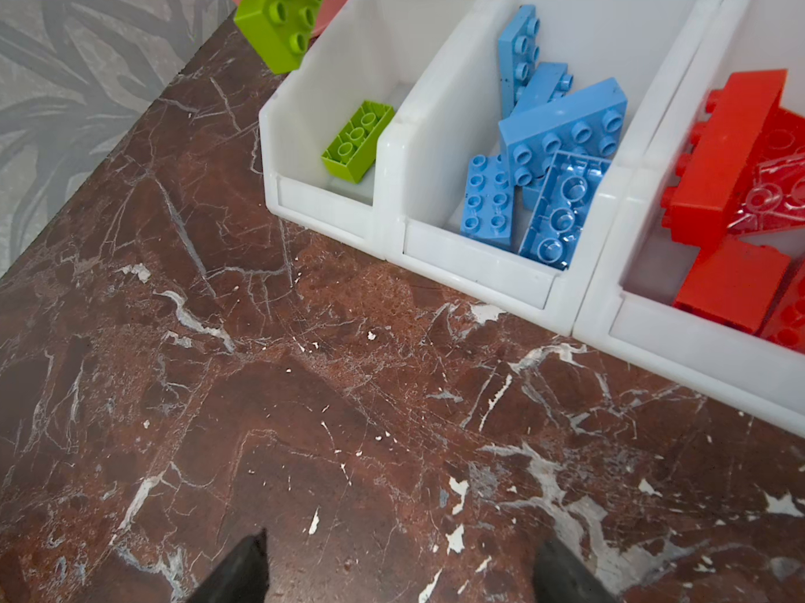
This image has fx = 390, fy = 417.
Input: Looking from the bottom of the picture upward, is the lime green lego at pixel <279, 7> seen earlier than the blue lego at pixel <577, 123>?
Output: no
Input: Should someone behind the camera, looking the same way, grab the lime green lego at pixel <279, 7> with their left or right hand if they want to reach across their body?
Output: right
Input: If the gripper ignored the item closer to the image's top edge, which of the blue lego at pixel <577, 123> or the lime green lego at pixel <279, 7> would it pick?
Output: the blue lego
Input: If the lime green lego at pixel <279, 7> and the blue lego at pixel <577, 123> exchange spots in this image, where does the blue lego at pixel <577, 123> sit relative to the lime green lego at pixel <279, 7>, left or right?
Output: left
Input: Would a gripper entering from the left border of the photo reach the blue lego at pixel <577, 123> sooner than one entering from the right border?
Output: no
